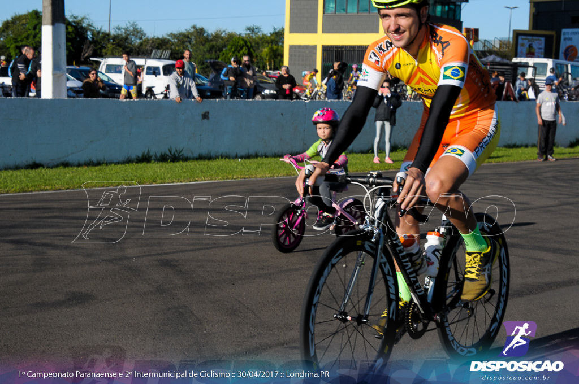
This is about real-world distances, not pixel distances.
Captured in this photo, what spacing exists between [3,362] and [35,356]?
186mm

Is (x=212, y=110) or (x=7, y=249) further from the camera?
(x=212, y=110)

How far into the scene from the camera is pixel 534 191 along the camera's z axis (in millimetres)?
11414

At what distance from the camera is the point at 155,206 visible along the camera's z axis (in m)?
8.89

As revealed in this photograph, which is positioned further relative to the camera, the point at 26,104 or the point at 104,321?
the point at 26,104

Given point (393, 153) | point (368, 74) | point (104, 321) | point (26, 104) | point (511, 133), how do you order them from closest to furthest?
point (368, 74) → point (104, 321) → point (26, 104) → point (393, 153) → point (511, 133)

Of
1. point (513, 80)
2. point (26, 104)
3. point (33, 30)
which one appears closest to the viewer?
point (26, 104)

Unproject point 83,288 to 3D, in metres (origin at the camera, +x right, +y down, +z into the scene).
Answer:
(-1.73, 0.81, 5.21)

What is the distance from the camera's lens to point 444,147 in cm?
403

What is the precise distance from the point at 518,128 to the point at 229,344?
18.9 m

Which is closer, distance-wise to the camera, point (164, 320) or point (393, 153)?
point (164, 320)

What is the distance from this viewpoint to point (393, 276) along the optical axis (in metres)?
3.39

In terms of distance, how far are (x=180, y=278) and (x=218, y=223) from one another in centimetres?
249

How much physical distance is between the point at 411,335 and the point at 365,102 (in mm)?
1376

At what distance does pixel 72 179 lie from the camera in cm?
1093

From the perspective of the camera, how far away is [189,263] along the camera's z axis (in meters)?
6.08

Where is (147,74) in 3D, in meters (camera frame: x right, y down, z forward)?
(-6.54, -5.42, 28.59)

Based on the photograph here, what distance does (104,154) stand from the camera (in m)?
13.0

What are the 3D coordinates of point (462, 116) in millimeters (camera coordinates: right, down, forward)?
(1094, -482, 3939)

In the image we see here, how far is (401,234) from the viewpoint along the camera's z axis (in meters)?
3.69

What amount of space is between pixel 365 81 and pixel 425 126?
0.63 meters

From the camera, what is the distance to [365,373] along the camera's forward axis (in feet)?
10.9

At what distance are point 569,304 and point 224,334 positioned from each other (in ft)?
9.40
